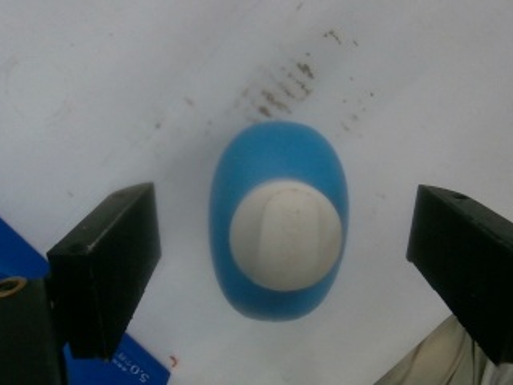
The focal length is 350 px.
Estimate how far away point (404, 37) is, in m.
0.268
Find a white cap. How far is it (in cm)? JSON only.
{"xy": [281, 231], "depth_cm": 9.4}
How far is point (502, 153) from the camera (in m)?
0.281
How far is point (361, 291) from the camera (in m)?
0.298
